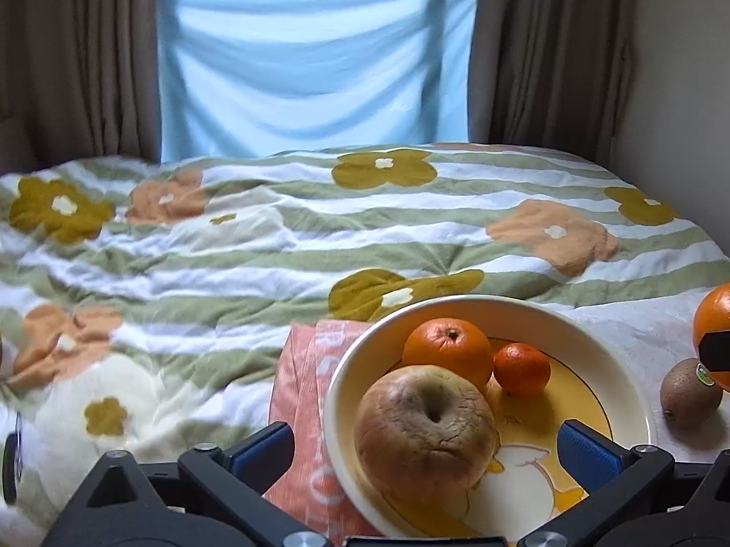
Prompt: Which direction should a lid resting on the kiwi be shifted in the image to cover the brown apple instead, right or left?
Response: left

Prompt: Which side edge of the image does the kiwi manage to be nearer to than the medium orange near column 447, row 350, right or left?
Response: right

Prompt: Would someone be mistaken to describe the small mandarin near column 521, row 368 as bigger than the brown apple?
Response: yes

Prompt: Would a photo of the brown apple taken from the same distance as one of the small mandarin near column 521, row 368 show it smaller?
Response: no

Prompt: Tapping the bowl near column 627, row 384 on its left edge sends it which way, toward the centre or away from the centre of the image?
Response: away from the centre

